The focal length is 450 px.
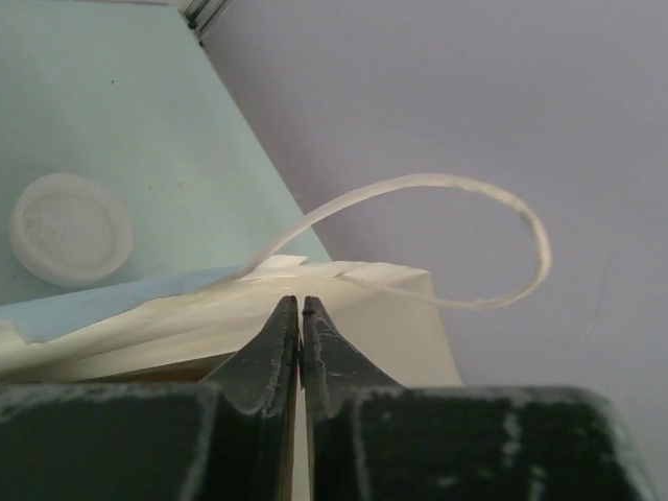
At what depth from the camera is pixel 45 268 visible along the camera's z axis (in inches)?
13.20

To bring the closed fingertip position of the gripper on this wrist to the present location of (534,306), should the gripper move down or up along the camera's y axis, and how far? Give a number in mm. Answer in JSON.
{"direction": "down", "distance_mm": 57}

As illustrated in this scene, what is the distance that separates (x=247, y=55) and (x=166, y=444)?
2.325 feet

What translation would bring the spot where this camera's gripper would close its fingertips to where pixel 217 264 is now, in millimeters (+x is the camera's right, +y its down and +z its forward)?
(-119, -3, 343)

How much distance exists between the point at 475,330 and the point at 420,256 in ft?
0.452

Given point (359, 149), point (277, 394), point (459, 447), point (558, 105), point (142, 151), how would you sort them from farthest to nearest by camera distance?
point (359, 149) → point (558, 105) → point (142, 151) → point (277, 394) → point (459, 447)

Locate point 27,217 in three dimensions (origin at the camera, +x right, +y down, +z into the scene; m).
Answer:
(-0.239, -0.026, 0.332)

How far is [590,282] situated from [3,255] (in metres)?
0.629

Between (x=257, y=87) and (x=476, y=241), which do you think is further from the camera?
(x=257, y=87)

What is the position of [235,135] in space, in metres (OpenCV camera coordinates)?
(-0.135, -0.156, 0.600)

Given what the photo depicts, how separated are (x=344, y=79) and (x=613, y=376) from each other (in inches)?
20.99

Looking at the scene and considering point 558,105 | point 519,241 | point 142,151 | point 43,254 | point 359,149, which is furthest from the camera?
point 359,149

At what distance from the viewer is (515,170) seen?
56.4 cm

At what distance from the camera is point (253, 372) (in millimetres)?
83

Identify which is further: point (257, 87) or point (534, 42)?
point (257, 87)

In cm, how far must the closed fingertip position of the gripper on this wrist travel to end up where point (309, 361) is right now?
5.7

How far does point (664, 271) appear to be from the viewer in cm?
53.8

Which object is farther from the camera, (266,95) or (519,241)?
(266,95)

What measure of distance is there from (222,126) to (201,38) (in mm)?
193

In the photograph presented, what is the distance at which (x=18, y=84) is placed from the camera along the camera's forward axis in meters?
0.393

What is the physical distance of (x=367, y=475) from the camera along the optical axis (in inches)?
1.18

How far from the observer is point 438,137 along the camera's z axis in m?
0.588

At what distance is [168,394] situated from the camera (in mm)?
33

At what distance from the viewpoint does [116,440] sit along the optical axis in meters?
0.030

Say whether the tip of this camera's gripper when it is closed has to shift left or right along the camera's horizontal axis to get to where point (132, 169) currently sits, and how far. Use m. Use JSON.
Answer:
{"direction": "left", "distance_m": 0.199}

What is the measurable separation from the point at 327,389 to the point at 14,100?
453mm

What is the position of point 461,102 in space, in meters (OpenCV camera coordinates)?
(0.155, -0.181, 0.560)
